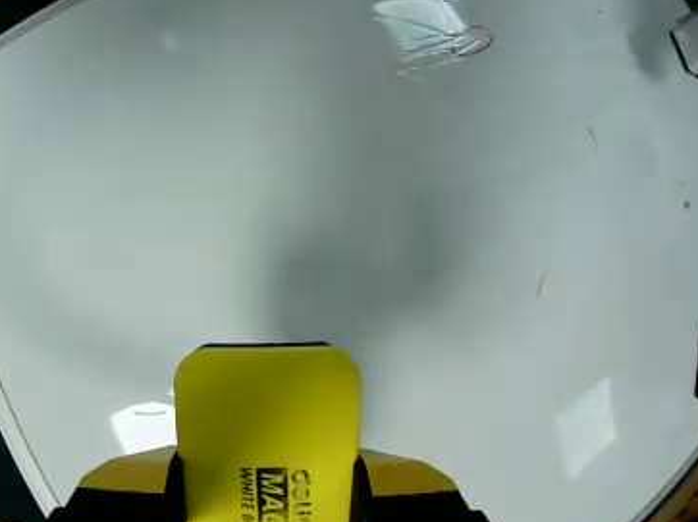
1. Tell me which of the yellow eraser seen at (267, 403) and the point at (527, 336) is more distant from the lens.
The point at (527, 336)
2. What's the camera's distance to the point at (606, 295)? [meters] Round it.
0.25 meters
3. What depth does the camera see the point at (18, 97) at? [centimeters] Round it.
18 centimeters
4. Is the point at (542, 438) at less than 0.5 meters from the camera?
Yes
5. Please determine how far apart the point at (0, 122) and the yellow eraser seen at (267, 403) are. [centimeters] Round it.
25 centimeters
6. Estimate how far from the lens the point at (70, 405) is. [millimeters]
178 millimeters
